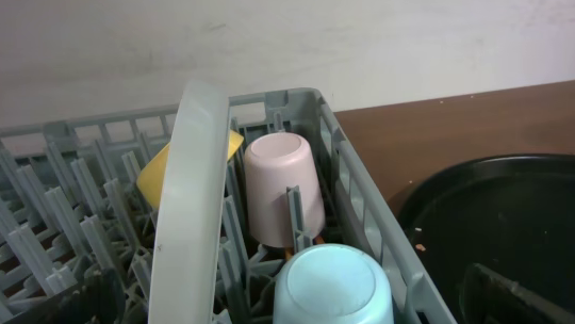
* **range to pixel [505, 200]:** 14.4 in
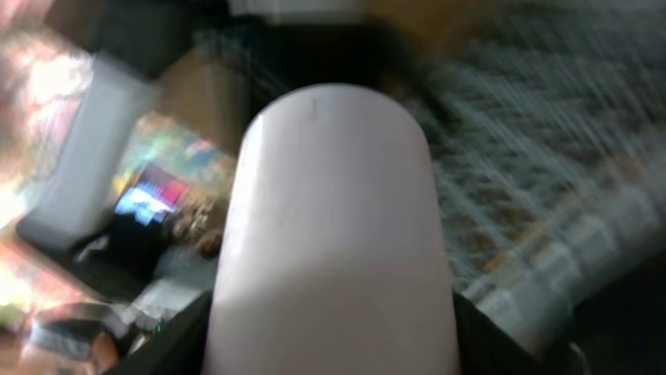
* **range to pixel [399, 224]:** 3.0 in
